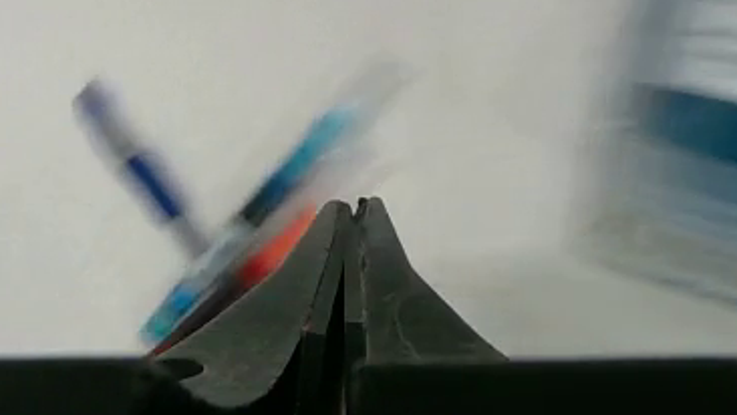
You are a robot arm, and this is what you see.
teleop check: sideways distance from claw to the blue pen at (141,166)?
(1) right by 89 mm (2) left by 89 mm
(2)
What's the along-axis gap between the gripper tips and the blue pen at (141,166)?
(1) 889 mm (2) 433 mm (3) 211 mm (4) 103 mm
(4)
